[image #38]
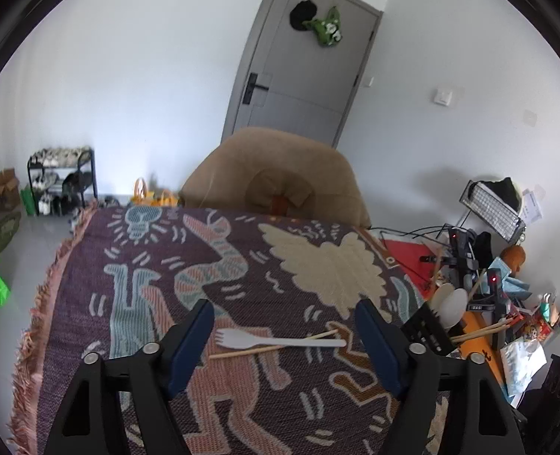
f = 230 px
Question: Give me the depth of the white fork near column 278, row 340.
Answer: Approximately 26.6 cm.

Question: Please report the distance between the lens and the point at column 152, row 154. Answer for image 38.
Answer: 142.2 cm, roughly.

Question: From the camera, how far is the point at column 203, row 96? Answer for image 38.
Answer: 128.7 cm from the camera.

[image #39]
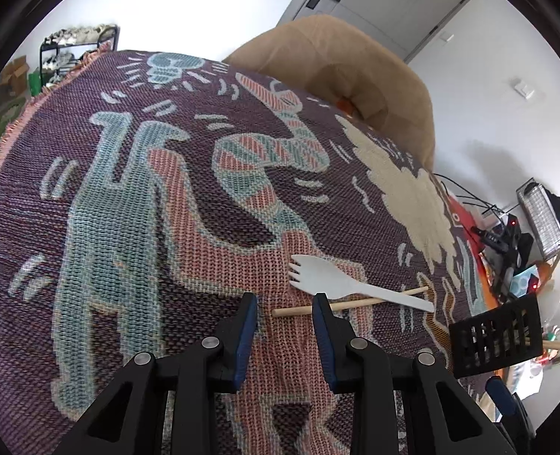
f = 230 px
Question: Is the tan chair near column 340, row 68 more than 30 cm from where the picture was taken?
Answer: Yes.

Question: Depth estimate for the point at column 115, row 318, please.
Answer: About 8.4 cm from the camera.

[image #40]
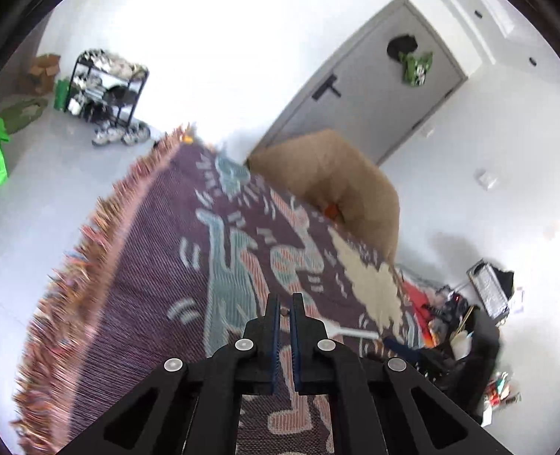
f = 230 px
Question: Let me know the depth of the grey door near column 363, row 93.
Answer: 134.6 cm or so.

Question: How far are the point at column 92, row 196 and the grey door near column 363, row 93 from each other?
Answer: 179.6 cm

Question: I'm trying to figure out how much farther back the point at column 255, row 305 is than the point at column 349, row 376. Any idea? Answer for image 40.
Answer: It's 20.0 cm farther away.

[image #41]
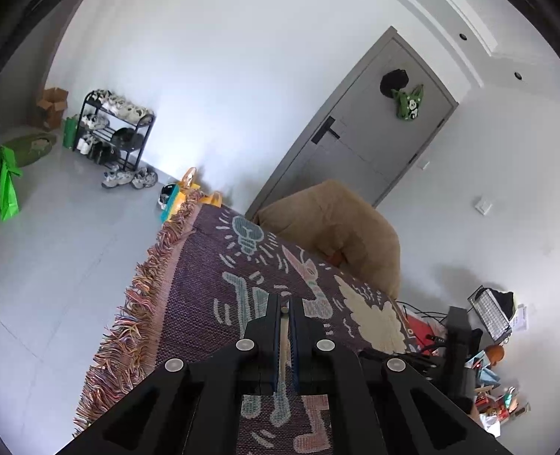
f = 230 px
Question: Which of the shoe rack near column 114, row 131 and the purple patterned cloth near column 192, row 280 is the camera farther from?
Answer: The shoe rack, by depth.

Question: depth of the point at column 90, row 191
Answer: Maybe 108.9 cm.

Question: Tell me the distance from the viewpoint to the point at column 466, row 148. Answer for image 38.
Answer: 69.5 cm, roughly.

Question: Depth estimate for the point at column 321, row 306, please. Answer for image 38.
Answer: Close to 34.1 cm.

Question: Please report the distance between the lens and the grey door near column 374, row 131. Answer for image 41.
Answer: 150.9 cm.

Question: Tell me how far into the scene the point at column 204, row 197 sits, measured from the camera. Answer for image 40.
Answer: Approximately 32.3 cm.

